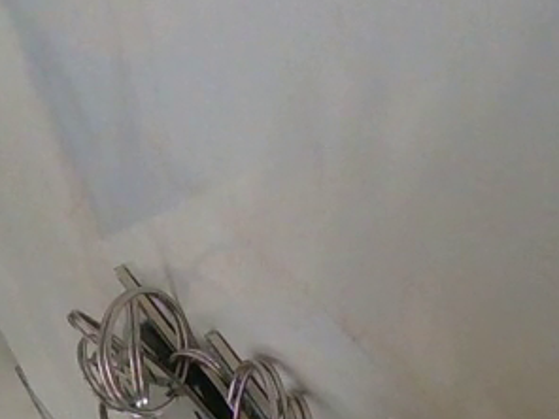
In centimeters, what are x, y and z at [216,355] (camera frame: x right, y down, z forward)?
(-1.1, 2.5, 12.5)

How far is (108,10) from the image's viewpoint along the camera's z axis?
102 millimetres

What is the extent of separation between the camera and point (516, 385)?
0.199ft

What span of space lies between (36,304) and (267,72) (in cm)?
29.0

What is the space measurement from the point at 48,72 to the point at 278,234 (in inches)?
2.89

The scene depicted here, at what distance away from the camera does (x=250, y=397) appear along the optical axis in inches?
4.60

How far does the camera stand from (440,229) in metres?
0.061

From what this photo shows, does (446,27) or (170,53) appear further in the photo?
(170,53)

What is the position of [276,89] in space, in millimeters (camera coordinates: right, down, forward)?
(0, -11, 74)

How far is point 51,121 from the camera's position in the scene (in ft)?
0.512

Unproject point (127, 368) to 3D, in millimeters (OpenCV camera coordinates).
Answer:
(-32, 34, 156)

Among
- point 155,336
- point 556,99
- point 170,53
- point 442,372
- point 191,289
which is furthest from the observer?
point 155,336

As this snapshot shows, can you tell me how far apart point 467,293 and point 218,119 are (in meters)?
0.039

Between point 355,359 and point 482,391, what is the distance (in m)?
0.021

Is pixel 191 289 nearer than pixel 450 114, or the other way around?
pixel 450 114

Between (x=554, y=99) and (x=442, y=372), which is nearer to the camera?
(x=554, y=99)

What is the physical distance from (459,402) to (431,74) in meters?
0.033

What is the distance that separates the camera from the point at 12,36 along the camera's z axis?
0.494ft

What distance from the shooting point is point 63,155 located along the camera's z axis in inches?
6.27

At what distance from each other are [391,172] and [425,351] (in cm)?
1.9

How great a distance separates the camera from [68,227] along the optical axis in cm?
19.1

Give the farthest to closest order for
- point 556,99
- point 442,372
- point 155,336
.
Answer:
point 155,336
point 442,372
point 556,99

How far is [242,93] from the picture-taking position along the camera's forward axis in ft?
0.262
